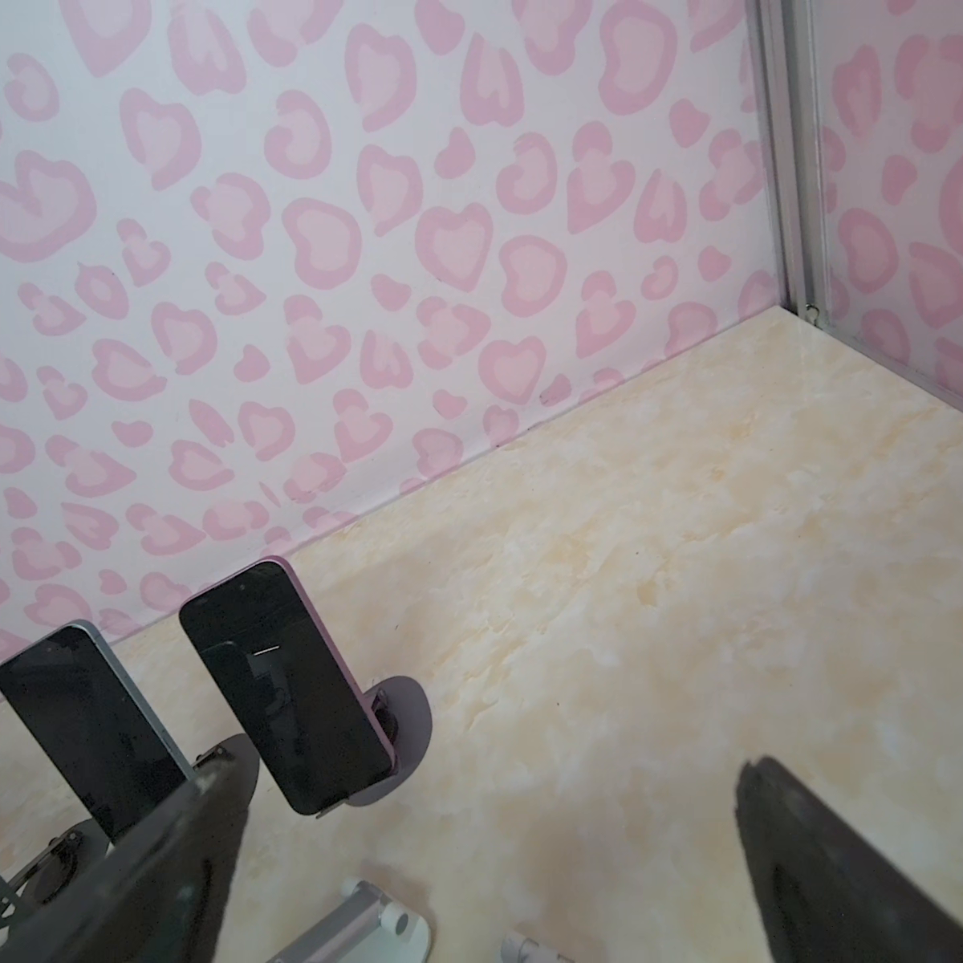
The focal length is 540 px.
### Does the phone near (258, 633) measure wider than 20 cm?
no

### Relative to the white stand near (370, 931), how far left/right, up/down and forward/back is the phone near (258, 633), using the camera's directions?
left 7.2 cm / up 13.4 cm / forward 3.5 cm

